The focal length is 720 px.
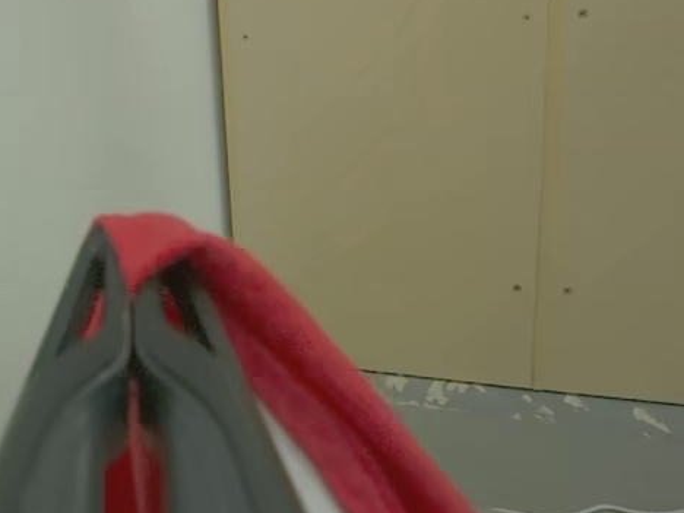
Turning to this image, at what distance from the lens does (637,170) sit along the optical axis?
0.834 m

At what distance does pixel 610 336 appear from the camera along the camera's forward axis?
0.899 metres

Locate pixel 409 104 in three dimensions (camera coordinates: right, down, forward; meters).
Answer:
(0.073, -0.169, 0.841)

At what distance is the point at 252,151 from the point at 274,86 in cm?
8.2

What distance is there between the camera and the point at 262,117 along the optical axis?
86.2 cm

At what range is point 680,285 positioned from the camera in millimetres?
873

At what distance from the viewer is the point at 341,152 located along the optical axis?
867 millimetres

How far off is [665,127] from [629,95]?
1.84 inches

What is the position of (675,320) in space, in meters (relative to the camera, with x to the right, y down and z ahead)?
(0.335, 0.063, 0.886)

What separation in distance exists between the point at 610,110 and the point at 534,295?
216 millimetres

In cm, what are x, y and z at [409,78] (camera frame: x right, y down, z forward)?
(7.3, -19.7, 83.2)

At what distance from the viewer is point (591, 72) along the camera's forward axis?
80.7cm

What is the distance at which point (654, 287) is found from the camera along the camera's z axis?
2.877ft

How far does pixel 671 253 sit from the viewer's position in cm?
86.3

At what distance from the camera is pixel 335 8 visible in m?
0.812
